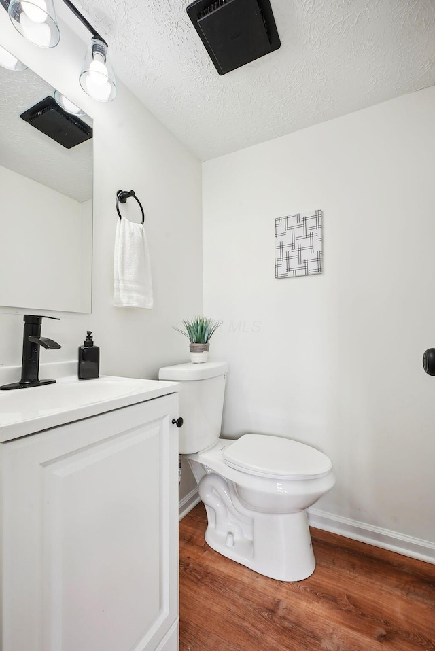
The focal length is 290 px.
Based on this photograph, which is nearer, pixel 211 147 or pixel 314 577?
pixel 314 577

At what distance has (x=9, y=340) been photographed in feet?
2.97

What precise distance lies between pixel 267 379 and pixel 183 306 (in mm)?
650

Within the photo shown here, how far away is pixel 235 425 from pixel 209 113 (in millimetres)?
1732

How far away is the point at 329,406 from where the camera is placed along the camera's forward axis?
1528 millimetres

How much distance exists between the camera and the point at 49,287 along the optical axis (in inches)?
40.2

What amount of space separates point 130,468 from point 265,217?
4.89 feet

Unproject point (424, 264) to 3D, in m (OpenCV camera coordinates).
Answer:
(0.95, -0.28, 1.34)

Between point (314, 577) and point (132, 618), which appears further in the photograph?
point (314, 577)

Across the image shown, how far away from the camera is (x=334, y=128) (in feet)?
5.10

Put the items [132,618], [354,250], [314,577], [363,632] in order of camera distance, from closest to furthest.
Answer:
1. [132,618]
2. [363,632]
3. [314,577]
4. [354,250]

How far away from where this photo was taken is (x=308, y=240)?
158 cm

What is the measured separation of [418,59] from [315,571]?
7.20ft

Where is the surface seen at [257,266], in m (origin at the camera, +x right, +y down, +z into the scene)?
(0.24, -0.35, 1.74)

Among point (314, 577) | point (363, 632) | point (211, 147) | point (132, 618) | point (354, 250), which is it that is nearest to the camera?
point (132, 618)

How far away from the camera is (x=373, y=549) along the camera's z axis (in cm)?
139

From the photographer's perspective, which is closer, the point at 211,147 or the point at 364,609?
the point at 364,609

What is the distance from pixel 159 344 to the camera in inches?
60.6

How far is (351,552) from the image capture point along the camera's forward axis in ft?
4.48

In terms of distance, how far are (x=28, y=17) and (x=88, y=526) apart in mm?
1369

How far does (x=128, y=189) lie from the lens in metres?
1.37

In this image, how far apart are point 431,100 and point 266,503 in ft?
6.33

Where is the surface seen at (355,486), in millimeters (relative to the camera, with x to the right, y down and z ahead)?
(694, 810, 1468)
